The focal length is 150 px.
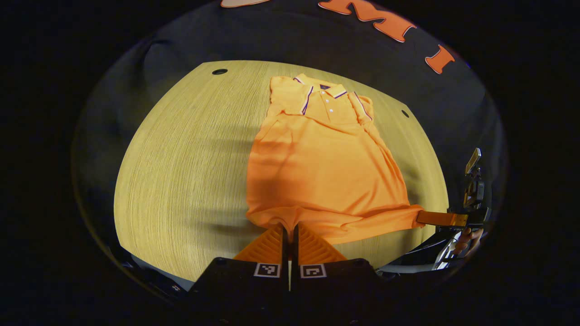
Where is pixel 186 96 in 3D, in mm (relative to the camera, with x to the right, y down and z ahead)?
(-316, -243, 307)

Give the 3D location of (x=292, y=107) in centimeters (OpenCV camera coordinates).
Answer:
(0.4, -16.6, 33.0)

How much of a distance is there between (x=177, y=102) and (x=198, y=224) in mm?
389

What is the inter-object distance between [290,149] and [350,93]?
1.171 feet

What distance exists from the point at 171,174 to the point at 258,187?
174mm

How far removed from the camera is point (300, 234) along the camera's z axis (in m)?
0.124

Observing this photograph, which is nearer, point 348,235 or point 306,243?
point 306,243

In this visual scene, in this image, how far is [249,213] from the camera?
0.661 feet

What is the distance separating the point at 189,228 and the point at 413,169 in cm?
57.3

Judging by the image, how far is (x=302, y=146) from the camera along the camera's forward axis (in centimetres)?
28.2

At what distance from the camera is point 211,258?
15.7cm

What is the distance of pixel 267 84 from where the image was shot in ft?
1.234

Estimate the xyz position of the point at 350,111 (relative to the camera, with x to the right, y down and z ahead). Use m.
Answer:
(0.181, -0.186, 0.380)

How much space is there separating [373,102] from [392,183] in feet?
1.321

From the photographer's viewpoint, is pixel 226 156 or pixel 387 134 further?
pixel 387 134

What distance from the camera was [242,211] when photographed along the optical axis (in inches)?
8.12

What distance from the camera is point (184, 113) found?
0.900ft

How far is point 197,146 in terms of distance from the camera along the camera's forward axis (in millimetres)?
242

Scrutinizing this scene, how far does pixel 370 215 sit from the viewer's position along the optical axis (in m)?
0.230

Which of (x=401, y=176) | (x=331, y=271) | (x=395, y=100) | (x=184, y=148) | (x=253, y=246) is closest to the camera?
(x=331, y=271)

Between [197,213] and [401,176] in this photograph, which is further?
[401,176]

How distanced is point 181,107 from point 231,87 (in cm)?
16.5

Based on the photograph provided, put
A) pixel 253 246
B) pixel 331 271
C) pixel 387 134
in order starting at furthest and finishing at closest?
pixel 387 134 → pixel 253 246 → pixel 331 271
